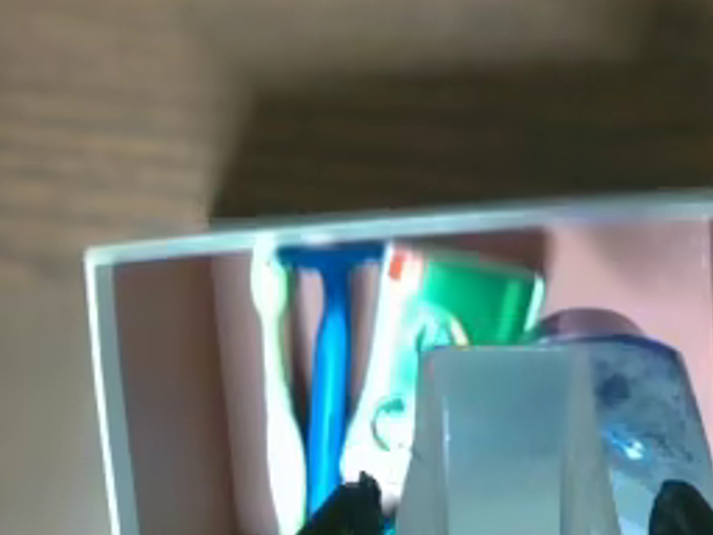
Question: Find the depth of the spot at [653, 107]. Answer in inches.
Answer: 12.5 inches

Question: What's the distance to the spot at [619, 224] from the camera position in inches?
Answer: 12.7 inches

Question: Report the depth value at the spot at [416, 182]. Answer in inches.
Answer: 13.3 inches

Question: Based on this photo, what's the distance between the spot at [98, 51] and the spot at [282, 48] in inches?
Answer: 2.7 inches

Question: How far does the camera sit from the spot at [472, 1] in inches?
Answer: 12.8 inches

